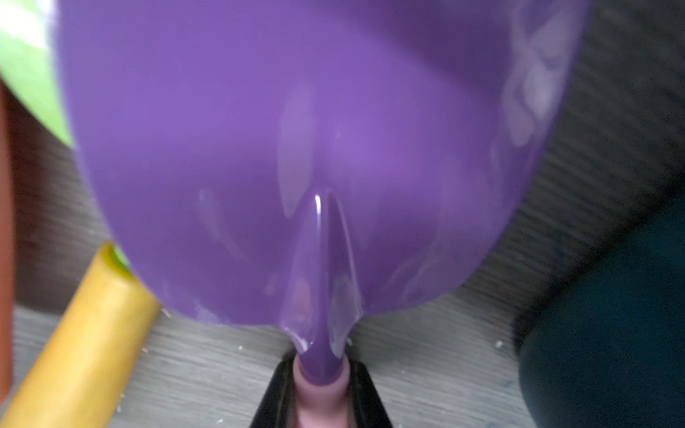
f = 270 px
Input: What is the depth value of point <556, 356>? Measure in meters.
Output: Approx. 0.073 m.
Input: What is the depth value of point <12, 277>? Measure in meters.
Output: Approx. 0.060 m.
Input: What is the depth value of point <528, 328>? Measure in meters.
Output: Approx. 0.090 m.
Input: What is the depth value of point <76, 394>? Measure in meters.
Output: Approx. 0.059 m.
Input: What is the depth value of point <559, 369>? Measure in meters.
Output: Approx. 0.071 m.
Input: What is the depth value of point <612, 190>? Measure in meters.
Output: Approx. 0.069 m.
